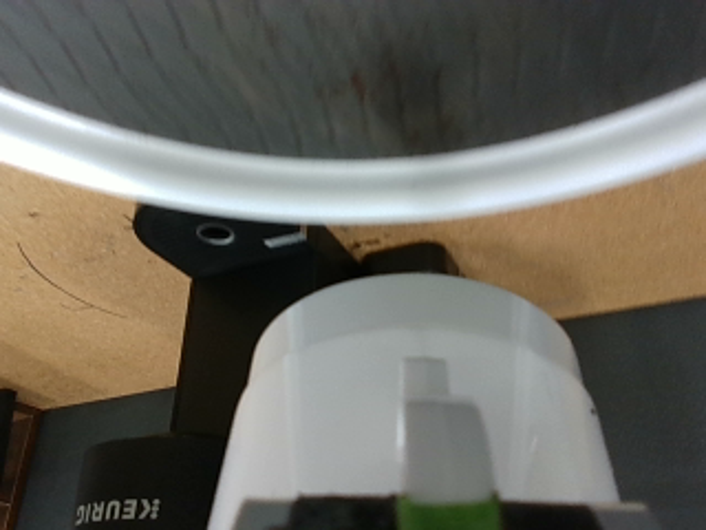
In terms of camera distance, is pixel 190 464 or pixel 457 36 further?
pixel 190 464

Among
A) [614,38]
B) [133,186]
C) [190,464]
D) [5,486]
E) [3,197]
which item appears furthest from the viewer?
[5,486]

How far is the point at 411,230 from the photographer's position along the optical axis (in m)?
0.556

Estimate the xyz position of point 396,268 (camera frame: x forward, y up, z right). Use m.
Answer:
(0.570, -0.004, 0.027)

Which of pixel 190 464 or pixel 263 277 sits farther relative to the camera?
pixel 263 277

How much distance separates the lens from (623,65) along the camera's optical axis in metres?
0.159

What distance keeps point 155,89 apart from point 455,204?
84 mm

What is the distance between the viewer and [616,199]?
1.694ft

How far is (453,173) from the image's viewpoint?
7.34 inches

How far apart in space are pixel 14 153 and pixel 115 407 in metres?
0.819

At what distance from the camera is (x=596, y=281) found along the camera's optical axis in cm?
63.3

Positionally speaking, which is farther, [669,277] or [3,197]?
[669,277]

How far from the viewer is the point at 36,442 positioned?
3.141 feet

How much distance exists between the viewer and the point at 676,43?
15.3 cm

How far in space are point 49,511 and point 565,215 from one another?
76.5cm

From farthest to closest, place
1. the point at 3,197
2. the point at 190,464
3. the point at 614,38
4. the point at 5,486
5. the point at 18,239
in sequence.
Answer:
the point at 5,486, the point at 18,239, the point at 3,197, the point at 190,464, the point at 614,38

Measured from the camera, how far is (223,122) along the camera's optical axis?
7.02 inches

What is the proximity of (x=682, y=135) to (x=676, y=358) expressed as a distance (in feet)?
1.793

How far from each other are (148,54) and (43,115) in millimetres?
36

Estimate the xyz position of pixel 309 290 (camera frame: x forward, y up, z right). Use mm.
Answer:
(513, -20, -42)

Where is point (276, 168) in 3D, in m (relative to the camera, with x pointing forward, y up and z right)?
(0.189, 0.027, -0.025)

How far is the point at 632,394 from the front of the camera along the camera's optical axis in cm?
65.4

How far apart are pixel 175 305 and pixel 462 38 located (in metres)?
0.576
